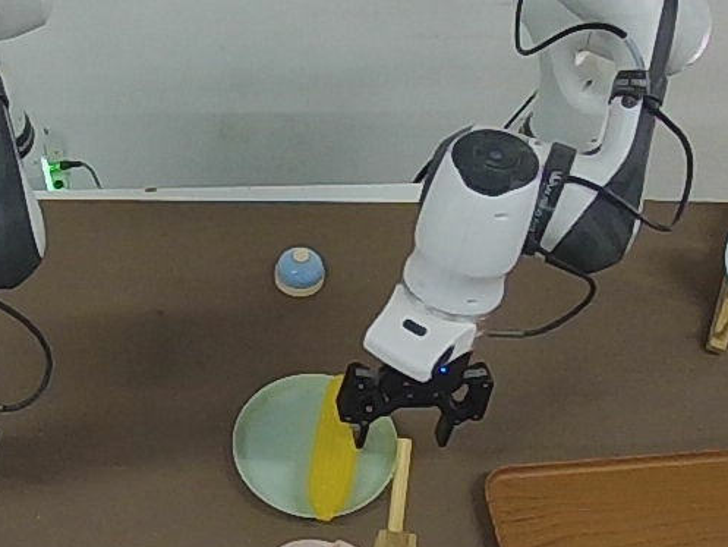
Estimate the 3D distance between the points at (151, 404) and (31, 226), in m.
0.344
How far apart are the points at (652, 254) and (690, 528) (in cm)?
40.3
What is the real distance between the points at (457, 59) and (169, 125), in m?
0.608
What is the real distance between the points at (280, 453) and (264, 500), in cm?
6.4
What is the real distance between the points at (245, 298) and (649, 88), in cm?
54.5
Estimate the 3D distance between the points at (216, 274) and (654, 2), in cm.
60.3
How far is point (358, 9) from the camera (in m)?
1.698
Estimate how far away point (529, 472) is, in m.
0.991
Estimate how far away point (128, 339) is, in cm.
110.3
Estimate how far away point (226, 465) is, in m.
1.002
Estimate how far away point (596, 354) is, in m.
1.098
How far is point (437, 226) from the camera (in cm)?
71.8
